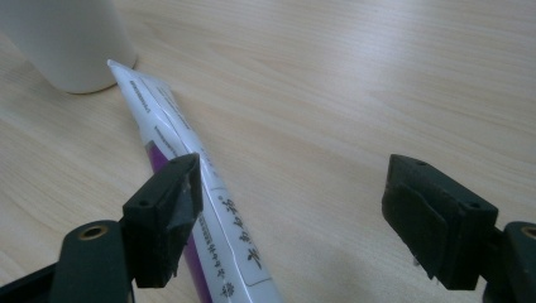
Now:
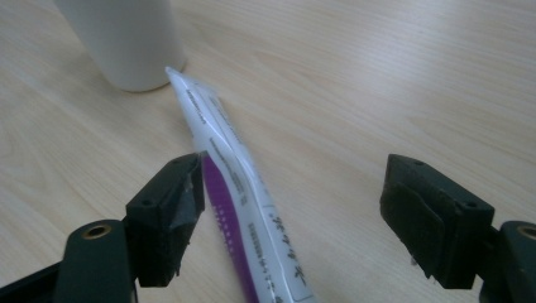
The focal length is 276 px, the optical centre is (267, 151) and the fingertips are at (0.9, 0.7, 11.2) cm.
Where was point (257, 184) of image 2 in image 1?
[205, 169]
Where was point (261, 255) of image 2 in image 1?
[209, 241]
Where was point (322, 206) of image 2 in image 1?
[284, 187]
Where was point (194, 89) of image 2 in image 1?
[139, 80]
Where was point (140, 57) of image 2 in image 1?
[82, 54]
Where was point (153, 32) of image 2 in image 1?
[92, 26]
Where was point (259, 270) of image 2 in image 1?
[208, 257]
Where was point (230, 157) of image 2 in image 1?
[177, 144]
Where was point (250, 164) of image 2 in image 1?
[198, 149]
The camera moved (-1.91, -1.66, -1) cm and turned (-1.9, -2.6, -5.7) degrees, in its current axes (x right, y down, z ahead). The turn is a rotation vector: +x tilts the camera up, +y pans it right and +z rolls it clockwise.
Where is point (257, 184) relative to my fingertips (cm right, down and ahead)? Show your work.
Match in image 1: (205, 169)
Lens distortion: small
Without the rotation = (205, 169) rotated by (1.9, 2.6, 5.7) degrees = (217, 154)
Disparity in x = 217 − 257 = -40 px
Pixels from centre = 217 − 267 = -50 px
Depth = (focal length × move right − pixels from centre × move ahead) ÷ disparity = (276 × (-1.91) − (-50) × (-1)) ÷ (-40) = (-527.16 − 50) ÷ (-40) = -577.16 ÷ (-40) = 14.4 cm
Right of the camera = (x − centre x) × depth ÷ focal length = (257 − 267) × 14.4 ÷ 276 = -0.5 cm
Down from the camera = (y − centre y) × depth ÷ focal length = (184 − 151) × 14.4 ÷ 276 = 1.7 cm
From the fingertips = (right, down, depth) − fingertips = (-0.5, 1.7, 14.4) − (0.9, 0.7, 11.2) = (-1.4, 1.0, 3.2) cm
Is that point where the fingertips would close? no
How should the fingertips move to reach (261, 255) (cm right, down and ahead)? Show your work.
Match in image 1: (209, 241)
Lens distortion: small
Without the rotation = (209, 241) rotated by (1.9, 2.6, 5.7) degrees = (214, 225)
Disparity in x = 214 − 261 = -47 px
Pixels from centre = 214 − 267 = -53 px
Depth = (focal length × move right − pixels from centre × move ahead) ÷ disparity = (276 × (-1.91) − (-53) × (-1)) ÷ (-47) = (-527.16 − 53) ÷ (-47) = -580.16 ÷ (-47) = 12.3 cm
Right of the camera = (x − centre x) × depth ÷ focal length = (261 − 267) × 12.3 ÷ 276 = -0.3 cm
Down from the camera = (y − centre y) × depth ÷ focal length = (255 − 151) × 12.3 ÷ 276 = 4.6 cm
From the fingertips = (right, down, depth) − fingertips = (-0.3, 4.6, 12.3) − (0.9, 0.7, 11.2) = (-1.2, 3.9, 1.1) cm
Is that point where the fingertips would close? no
